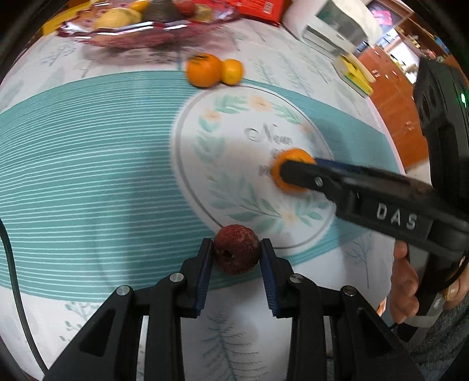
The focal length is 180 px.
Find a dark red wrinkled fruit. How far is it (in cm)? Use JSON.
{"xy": [236, 245], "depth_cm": 10.7}
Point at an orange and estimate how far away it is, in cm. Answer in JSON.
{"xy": [204, 68], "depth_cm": 14.7}
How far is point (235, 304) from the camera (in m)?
0.128
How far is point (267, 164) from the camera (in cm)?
17.6
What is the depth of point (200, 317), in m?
0.115
